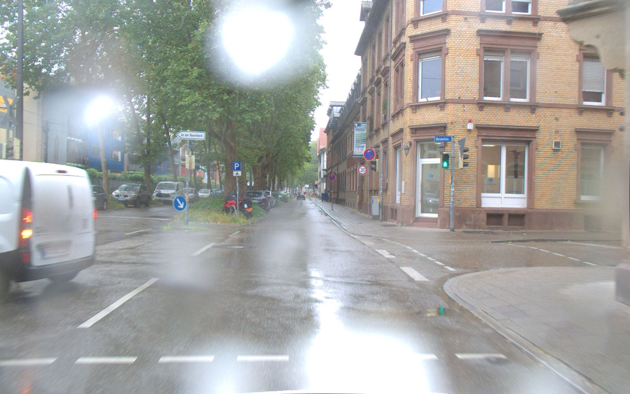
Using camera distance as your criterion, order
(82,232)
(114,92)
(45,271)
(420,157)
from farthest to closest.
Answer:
(114,92) → (420,157) → (82,232) → (45,271)

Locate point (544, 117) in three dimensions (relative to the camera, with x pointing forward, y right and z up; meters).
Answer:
(21.37, 9.03, 2.92)

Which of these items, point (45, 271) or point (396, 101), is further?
point (396, 101)

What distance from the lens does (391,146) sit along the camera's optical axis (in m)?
25.9

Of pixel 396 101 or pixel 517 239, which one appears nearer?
pixel 517 239

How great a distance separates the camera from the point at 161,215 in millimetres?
21514

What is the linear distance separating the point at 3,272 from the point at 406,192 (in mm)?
17270

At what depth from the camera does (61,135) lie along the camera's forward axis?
57.1 meters

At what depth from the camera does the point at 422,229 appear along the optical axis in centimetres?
2098

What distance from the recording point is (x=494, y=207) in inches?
832

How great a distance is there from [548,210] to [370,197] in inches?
484

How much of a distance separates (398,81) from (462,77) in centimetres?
470

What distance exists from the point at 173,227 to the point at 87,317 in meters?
14.3

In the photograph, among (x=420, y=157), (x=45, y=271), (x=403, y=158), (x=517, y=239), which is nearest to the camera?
(x=45, y=271)

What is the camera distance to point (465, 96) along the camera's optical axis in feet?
68.9

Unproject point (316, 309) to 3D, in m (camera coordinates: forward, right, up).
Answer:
(6.85, -0.05, -1.42)

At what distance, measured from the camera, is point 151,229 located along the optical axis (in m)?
20.1

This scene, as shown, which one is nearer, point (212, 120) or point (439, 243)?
point (439, 243)

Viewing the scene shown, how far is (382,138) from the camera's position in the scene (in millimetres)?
29588

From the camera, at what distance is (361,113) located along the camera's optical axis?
39617 mm

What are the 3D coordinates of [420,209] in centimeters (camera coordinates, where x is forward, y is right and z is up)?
(2218, 420, -61)

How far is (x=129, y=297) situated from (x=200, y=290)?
14.6m

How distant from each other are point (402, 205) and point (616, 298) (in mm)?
15904
